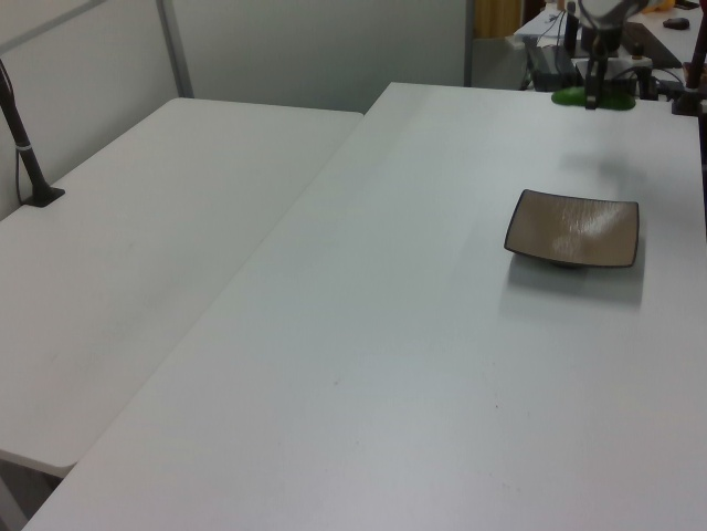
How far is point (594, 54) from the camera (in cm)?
131.7
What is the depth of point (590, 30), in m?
1.305
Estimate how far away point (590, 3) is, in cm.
114.2
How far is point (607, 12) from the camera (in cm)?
113.1
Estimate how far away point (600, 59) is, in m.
1.319
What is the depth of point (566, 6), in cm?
134.3
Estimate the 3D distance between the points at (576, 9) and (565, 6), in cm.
4.2
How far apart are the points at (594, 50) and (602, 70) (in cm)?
5.3
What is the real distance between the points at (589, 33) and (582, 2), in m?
0.152
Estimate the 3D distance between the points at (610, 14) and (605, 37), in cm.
16.5
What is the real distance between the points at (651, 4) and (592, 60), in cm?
17.6
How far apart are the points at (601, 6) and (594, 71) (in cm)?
20.9
